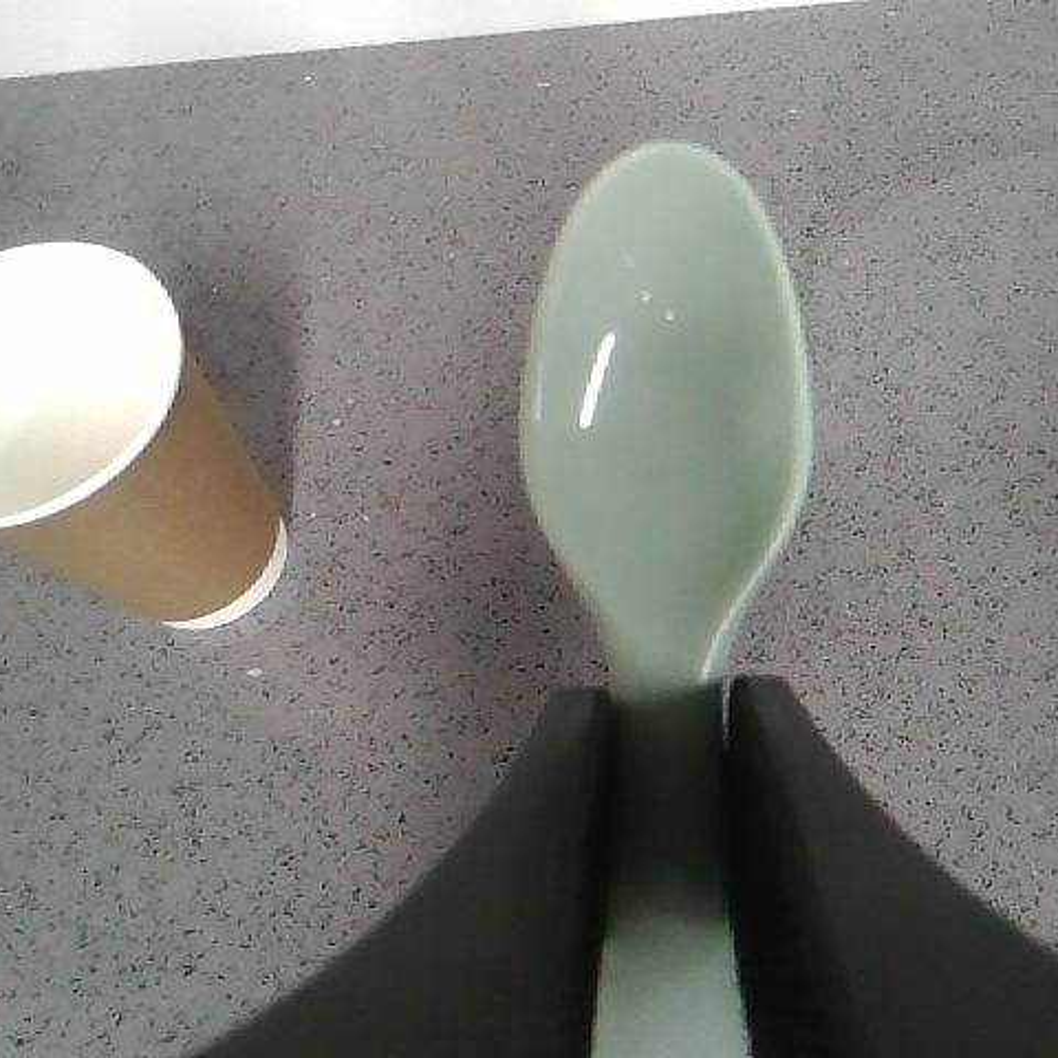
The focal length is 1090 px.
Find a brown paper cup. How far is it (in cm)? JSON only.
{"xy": [122, 483], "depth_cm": 28.9}
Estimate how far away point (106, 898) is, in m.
0.355
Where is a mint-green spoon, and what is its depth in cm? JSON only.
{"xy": [666, 397], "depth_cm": 15.2}
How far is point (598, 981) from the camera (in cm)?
10.5
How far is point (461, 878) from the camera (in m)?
0.079
